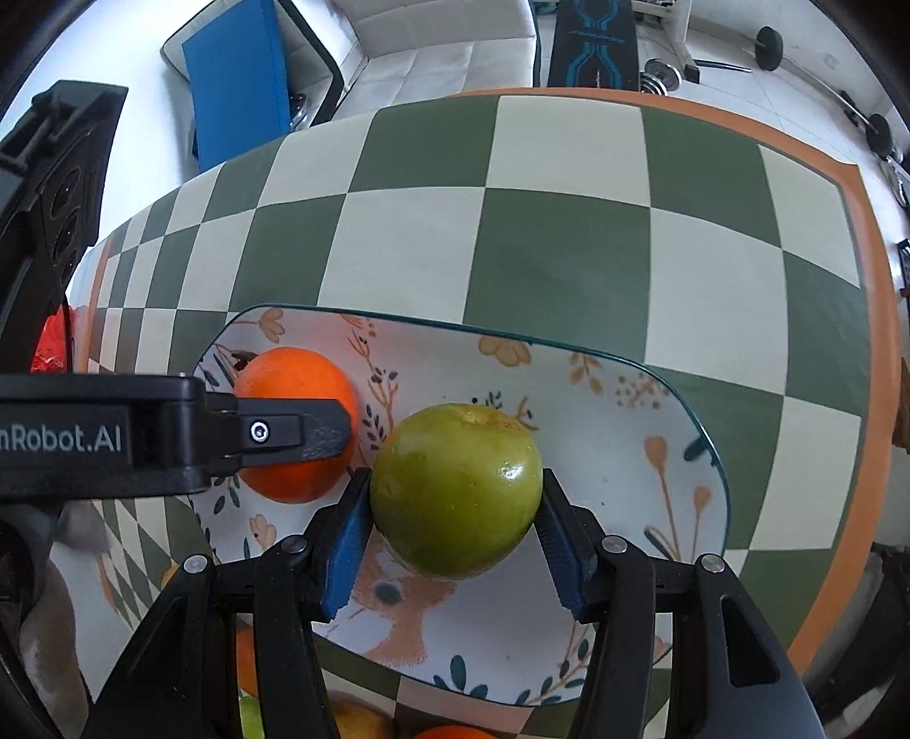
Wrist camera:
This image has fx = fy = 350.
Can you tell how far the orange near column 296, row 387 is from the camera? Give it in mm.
117 mm
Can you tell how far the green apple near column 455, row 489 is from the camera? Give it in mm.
88 mm
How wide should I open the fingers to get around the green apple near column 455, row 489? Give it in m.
0.05 m
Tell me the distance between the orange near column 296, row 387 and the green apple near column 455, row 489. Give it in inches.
3 in
